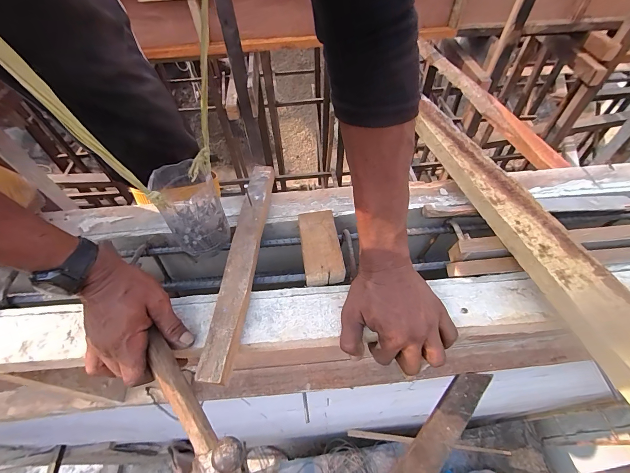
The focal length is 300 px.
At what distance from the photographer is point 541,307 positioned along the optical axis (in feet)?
1.16

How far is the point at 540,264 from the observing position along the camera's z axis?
326 millimetres

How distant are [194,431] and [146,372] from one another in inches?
3.19

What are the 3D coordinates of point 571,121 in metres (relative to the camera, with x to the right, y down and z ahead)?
(1.401, -0.627, 1.639)

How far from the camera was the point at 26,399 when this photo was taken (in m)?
0.61

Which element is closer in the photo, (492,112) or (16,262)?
(16,262)

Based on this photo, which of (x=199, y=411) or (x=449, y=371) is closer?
(x=199, y=411)

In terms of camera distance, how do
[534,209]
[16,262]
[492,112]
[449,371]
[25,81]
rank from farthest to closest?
[492,112] > [449,371] > [534,209] > [16,262] > [25,81]

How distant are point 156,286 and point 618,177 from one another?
68.2 cm

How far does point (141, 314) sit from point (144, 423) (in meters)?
1.38

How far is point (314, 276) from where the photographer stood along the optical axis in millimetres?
380

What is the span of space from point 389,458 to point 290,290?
2494 millimetres

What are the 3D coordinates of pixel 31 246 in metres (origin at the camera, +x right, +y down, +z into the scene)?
(-0.247, 0.008, 0.268)

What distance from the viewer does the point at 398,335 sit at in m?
0.32

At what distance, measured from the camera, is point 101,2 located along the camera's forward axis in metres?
0.38

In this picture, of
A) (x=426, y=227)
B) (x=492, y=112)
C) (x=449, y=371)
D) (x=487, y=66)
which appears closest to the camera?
(x=426, y=227)

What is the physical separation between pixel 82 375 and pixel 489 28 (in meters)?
1.81

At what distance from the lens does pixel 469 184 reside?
0.41m

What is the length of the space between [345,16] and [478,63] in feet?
5.26

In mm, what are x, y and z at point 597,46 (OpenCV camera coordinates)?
(1306, -879, 1387)

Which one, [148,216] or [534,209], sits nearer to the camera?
[534,209]

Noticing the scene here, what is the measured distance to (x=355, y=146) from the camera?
299mm

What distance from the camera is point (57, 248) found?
0.28 meters
